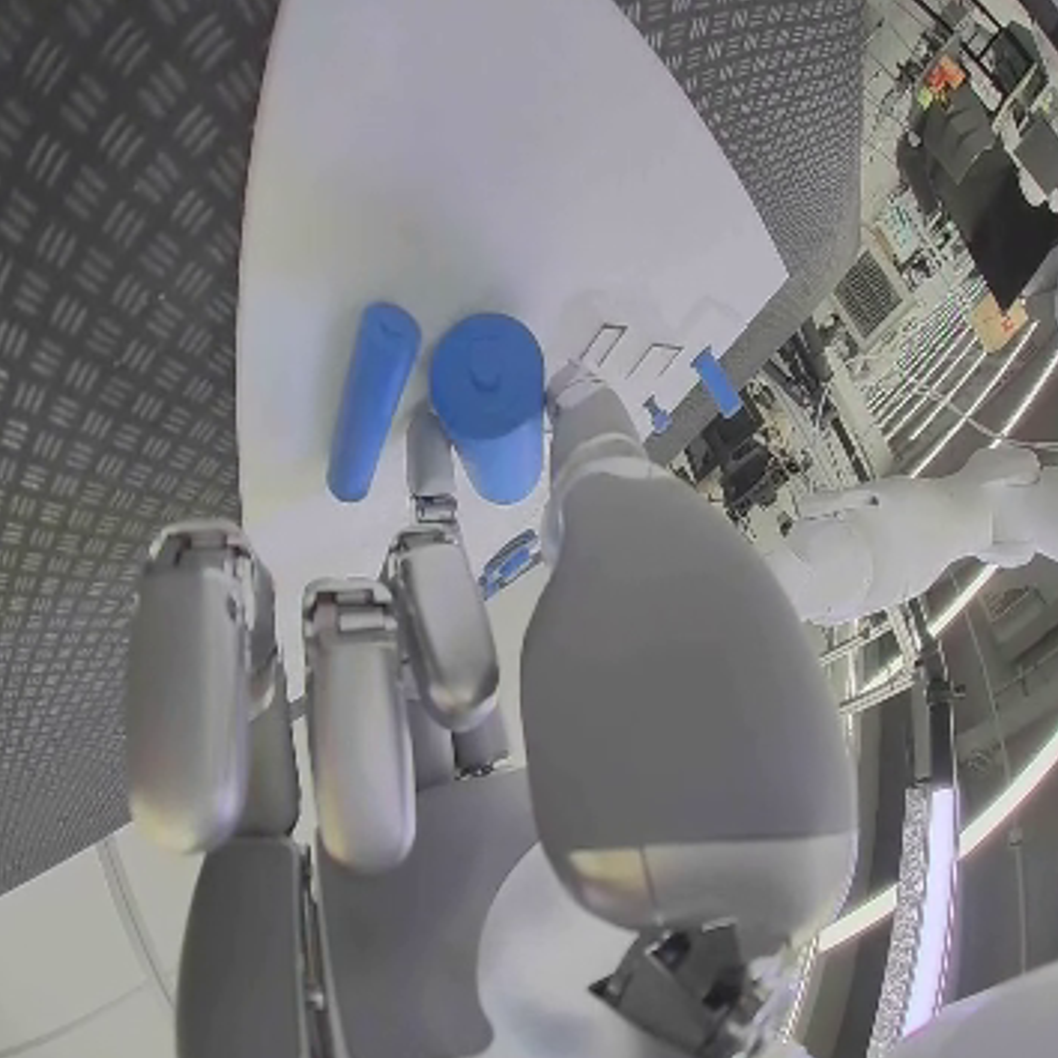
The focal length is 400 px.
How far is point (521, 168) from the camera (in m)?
0.081
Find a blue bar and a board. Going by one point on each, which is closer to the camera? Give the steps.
Blue bar: at (369, 401), depth ≈ 8.9 cm
Board: at (416, 150), depth ≈ 6.4 cm
Compare the depths: 6.4 < 8.9
Closer: board
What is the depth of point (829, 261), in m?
0.353
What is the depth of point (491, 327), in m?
0.112
